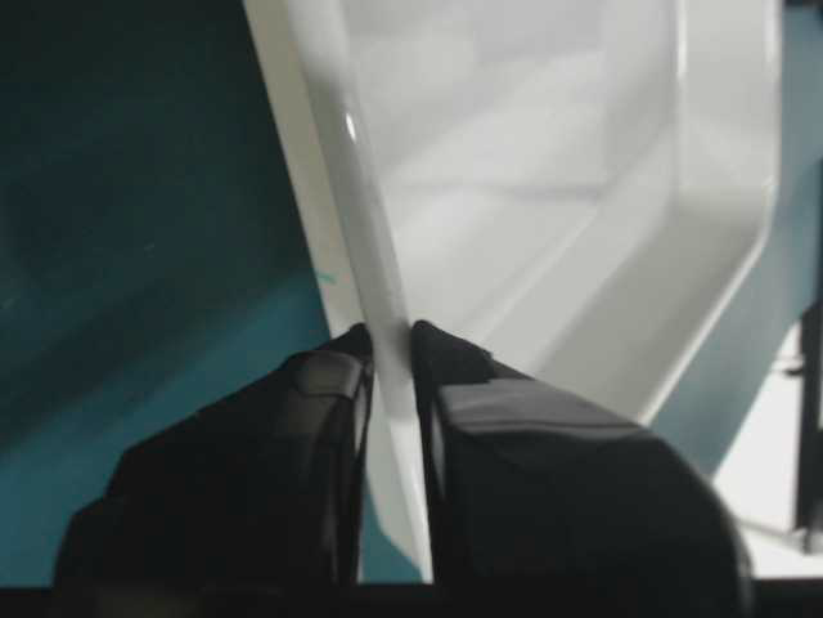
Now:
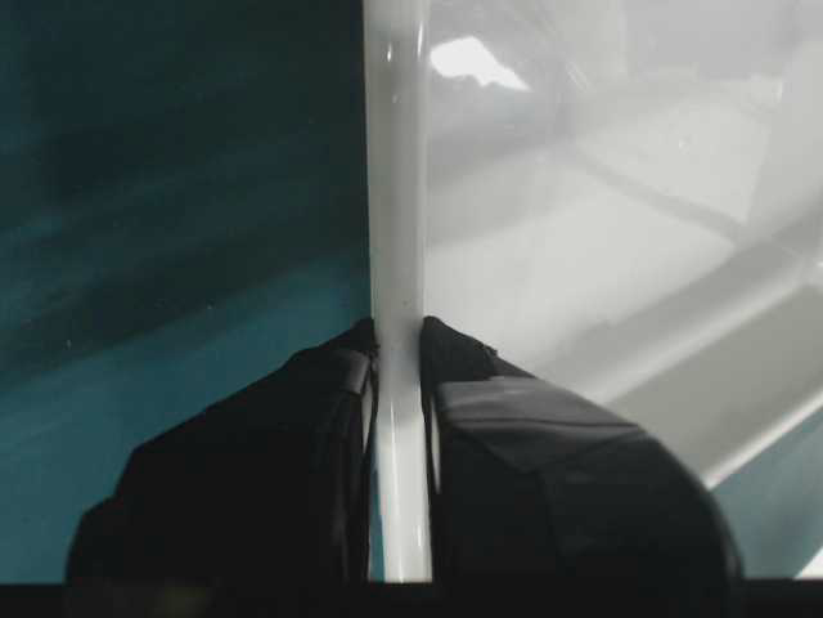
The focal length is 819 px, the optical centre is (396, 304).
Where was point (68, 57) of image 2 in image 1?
out of view
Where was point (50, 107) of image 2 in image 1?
out of view
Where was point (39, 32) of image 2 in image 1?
out of view
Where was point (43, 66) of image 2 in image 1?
out of view
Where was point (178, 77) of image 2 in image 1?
out of view
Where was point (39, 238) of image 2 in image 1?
out of view
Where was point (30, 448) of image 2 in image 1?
out of view
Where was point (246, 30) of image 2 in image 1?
out of view
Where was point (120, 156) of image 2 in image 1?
out of view
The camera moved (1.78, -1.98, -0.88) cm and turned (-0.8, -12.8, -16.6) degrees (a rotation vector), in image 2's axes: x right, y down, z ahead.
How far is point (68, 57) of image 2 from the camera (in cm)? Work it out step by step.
Same point in image 1: out of view, so can't triangulate
Depth by eye: about 12.1 cm
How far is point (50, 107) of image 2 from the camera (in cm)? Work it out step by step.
Same point in image 1: out of view, so can't triangulate
Depth by eye: about 12.2 cm
